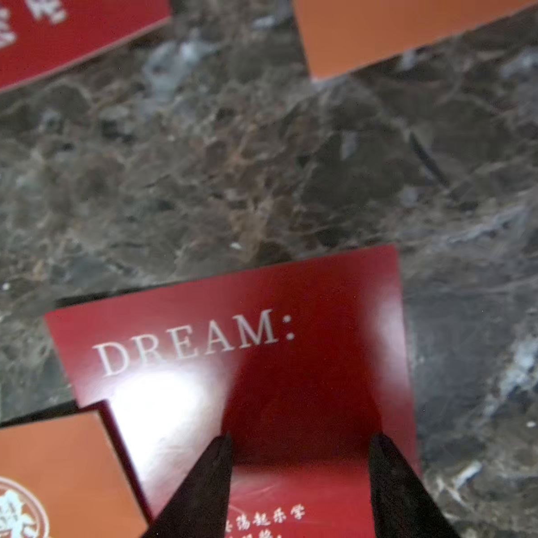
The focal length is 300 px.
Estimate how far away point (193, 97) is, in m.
0.075
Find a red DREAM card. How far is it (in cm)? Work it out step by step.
Location: (265, 355)
Opposite edges: (121, 438), (409, 385)
Size in pixels = √((409 − 121)² + (438 − 385)²) = 293 px
Actual size ≈ 9.0 cm
Depth = focal length × actual size / size in pixels = 300 × 9.0 / 293 = 9.2 cm
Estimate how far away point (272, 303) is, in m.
0.086
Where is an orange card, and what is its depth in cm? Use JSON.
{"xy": [32, 480], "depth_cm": 9.7}
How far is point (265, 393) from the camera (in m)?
0.092
